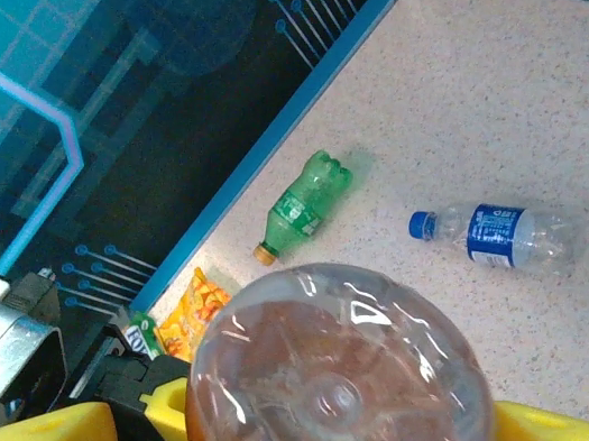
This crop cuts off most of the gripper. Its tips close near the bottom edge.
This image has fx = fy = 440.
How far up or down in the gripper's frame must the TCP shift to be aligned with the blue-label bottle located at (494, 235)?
The TCP, moving up or down in the gripper's frame to center on the blue-label bottle located at (494, 235), needs to go 8 centimeters down.

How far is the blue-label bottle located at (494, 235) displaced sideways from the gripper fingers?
With respect to the gripper tips, the lateral displacement of the blue-label bottle located at (494, 235) is 18 centimeters right.

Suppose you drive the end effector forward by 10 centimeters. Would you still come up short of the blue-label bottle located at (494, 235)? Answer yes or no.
Yes.

